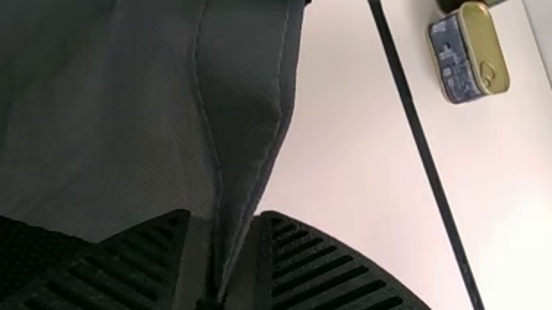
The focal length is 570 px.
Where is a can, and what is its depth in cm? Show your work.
Pixel: (461, 38)
Edges: (454, 12), (480, 97)
Apparent size = sqrt((480 - 454)^2 + (97 - 12)^2) = 89 px
Real size ≈ 9.1 cm
Distance from the camera = focal length * real size / apparent size = 570 * 9.1 / 89 = 58.3 cm
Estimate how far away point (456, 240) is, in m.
0.584
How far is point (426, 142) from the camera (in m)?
0.585
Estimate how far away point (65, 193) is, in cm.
26.9
